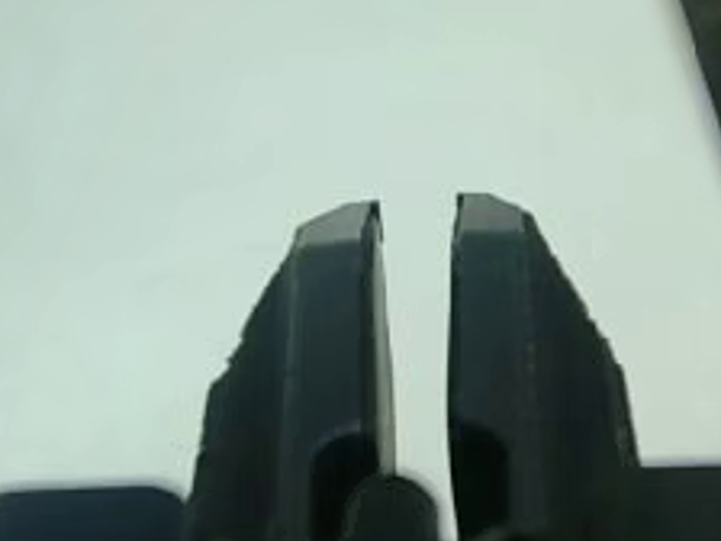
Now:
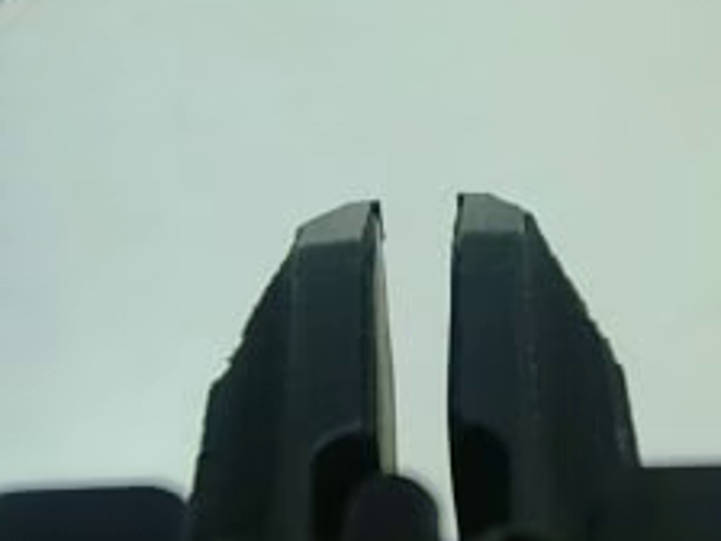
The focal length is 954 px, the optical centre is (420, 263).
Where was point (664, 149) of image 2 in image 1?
[494, 177]
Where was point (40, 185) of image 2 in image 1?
out of view
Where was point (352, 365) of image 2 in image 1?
on the gripper
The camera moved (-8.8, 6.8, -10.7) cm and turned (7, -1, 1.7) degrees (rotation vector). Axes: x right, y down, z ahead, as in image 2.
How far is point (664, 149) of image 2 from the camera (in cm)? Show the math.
Same point in image 1: (494, 177)
Lens distortion: small
Without the rotation = (494, 177) rotated by (-7, 1, -1.7) degrees = (510, 291)
Disparity in x = 510 - 664 = -154 px
Pixels from centre = 510 - 420 = 90 px
Depth = (focal length * move right - pixels from centre * move ahead) / disparity = (954 * (-8.8) - 90 * (-10.7)) / (-154) = (-8395.2 - (-963)) / (-154) = -7432.2 / (-154) = 48.3 cm
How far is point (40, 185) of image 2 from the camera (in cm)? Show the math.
Same point in image 1: out of view, so can't triangulate
Depth: about 22.6 cm
